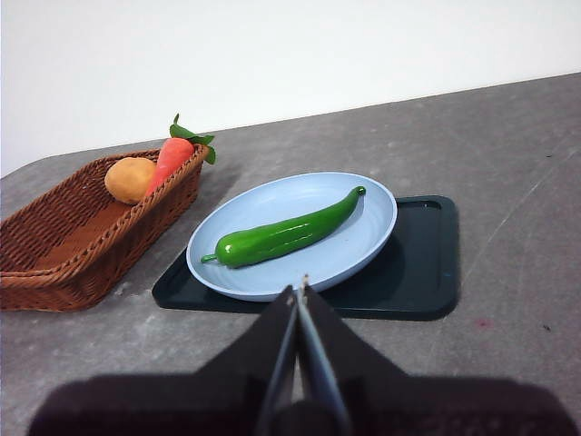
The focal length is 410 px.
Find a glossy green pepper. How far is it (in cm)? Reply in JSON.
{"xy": [286, 232], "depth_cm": 36.9}
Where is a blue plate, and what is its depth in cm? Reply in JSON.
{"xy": [264, 273], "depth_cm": 36.4}
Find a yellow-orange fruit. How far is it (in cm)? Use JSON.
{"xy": [130, 178], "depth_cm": 51.3}
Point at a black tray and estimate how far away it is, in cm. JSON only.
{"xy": [418, 273], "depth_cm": 32.2}
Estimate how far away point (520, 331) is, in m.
0.26
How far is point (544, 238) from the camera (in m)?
0.33
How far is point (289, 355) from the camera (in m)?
0.10
